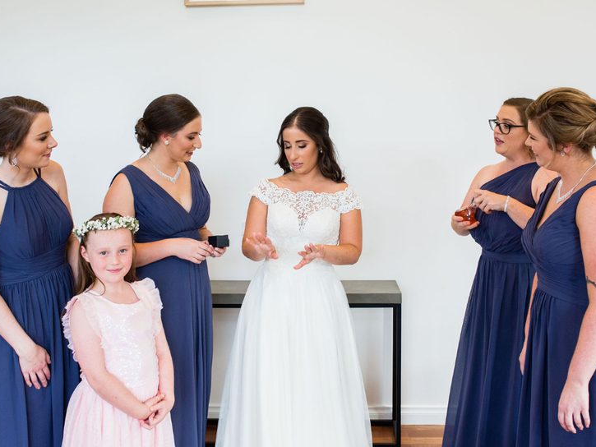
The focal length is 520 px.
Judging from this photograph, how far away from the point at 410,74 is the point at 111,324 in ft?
7.57

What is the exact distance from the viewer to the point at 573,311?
1.74m

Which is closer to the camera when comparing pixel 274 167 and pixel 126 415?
pixel 126 415

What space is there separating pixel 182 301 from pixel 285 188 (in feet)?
2.34

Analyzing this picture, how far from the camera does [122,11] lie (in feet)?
10.6

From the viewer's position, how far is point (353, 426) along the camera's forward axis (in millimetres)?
2439

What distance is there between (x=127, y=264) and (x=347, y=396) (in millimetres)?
1175

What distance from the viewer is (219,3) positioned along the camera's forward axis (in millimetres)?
3190

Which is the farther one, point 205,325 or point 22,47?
point 22,47

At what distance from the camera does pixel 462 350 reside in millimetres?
2669

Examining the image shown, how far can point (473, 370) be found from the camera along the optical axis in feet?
8.31

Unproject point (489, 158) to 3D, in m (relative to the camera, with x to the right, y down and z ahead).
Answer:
(1.21, -0.41, 3.29)

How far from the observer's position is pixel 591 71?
126 inches

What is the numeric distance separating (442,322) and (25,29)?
10.6 ft

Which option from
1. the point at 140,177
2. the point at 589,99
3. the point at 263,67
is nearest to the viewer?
the point at 589,99

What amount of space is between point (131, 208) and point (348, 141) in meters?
1.54

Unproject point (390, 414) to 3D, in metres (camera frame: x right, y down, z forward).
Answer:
(0.61, 1.27, 3.47)

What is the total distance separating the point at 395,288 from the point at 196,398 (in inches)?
53.1

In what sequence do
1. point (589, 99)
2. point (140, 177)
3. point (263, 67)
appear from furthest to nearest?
1. point (263, 67)
2. point (140, 177)
3. point (589, 99)

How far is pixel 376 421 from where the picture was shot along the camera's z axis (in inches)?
134

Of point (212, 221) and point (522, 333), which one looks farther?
point (212, 221)

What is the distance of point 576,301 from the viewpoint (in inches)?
68.3

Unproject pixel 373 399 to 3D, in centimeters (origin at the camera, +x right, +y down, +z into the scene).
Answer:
(50, 118, 348)
